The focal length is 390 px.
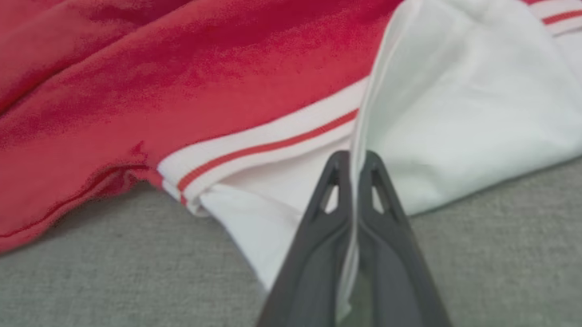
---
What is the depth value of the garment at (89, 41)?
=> 16.8 centimeters
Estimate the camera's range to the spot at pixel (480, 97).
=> 10.8 centimeters
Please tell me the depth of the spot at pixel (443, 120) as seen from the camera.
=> 10.9 centimeters
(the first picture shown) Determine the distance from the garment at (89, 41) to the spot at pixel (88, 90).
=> 2.0 centimeters
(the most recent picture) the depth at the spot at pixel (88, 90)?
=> 16.7 centimeters
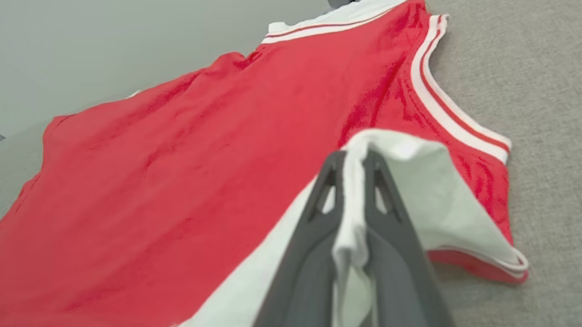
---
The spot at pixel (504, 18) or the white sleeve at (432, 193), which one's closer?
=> the white sleeve at (432, 193)
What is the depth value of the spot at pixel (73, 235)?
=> 32.1 centimeters
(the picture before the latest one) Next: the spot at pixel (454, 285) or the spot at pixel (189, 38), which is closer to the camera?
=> the spot at pixel (454, 285)
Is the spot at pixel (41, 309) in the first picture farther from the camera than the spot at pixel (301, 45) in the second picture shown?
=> nope
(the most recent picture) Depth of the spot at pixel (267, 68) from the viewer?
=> 35.1 centimeters
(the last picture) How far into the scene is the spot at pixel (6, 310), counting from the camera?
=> 29.3 centimeters
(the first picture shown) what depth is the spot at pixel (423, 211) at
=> 10.9 centimeters
